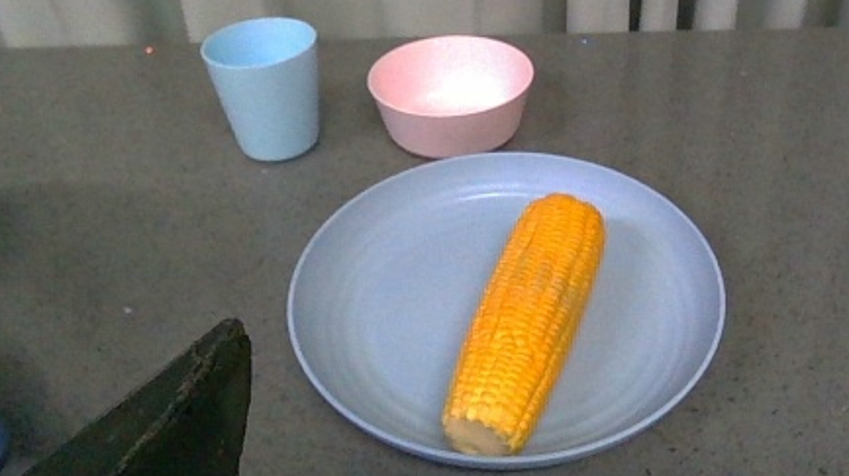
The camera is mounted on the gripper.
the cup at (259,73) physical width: 6.5 cm
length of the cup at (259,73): 10.0 cm
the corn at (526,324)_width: 4.6 cm
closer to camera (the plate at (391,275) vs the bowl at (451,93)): The plate
